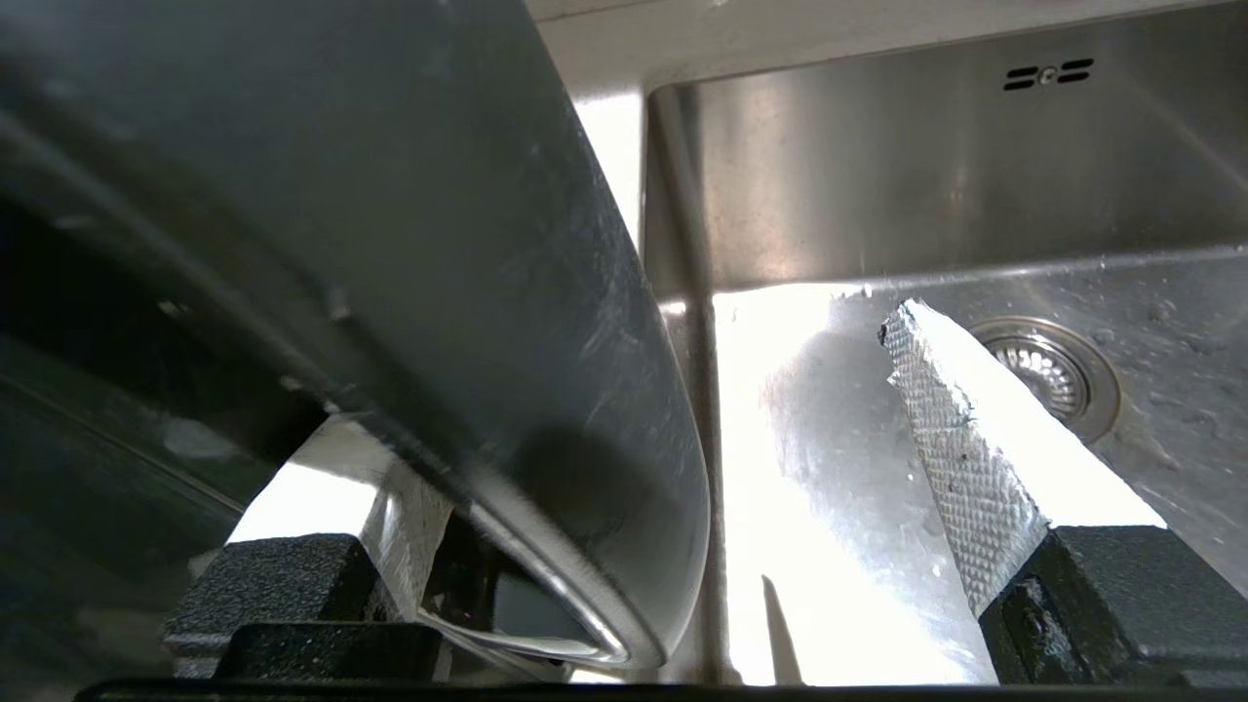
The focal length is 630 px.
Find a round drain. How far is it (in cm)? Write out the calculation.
Location: (1055, 362)
Opposite edges: (1010, 318), (1112, 422)
Span in pixels = sqrt((1112 - 1010)^2 + (422 - 318)^2) = 146 px
True span: about 10.2 cm
Distance from the camera = focal length * true span / span in pixels = 630 * 10.2 / 146 = 44.0 cm
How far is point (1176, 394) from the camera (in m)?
0.45
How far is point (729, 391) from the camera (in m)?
0.51
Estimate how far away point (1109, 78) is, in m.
0.37
